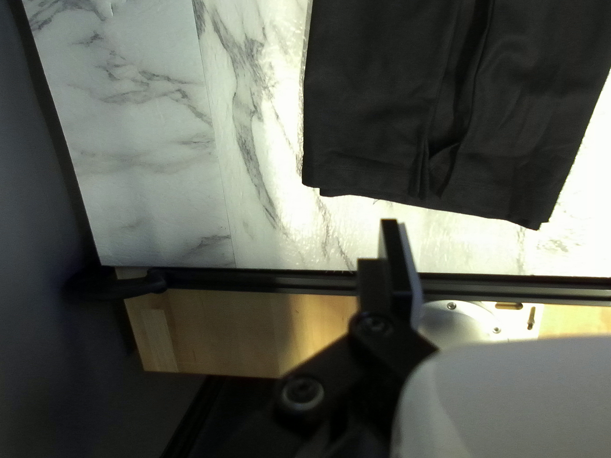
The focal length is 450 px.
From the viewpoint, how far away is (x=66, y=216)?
1.723 ft

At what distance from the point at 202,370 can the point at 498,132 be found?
445 millimetres

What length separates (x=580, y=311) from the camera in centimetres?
44.7

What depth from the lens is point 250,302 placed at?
1.755ft

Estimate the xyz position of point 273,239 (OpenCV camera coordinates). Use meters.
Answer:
(-0.032, 0.011, 0.487)

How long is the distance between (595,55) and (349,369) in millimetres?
365

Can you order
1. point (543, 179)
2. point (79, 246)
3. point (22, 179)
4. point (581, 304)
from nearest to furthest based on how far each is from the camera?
point (543, 179), point (581, 304), point (22, 179), point (79, 246)

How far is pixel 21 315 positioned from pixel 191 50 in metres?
0.31

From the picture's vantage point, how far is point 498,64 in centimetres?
36.4

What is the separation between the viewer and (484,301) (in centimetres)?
47.2

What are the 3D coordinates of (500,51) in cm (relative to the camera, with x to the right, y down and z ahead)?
(15.4, -14.0, 36.0)

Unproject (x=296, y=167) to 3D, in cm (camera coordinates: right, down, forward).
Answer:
(-0.8, -5.9, 45.0)

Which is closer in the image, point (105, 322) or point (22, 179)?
point (22, 179)

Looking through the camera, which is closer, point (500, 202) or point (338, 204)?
point (500, 202)

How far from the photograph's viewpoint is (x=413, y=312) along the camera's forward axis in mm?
112

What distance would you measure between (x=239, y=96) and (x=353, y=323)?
362 mm

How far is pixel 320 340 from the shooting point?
0.54m

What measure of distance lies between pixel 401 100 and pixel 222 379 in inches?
27.70

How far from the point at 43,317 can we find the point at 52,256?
2.52 inches

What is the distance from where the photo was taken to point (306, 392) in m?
0.09

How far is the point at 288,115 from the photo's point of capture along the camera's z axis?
0.43 meters

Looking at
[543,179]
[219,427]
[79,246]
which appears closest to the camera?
[543,179]

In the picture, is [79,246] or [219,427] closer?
[79,246]
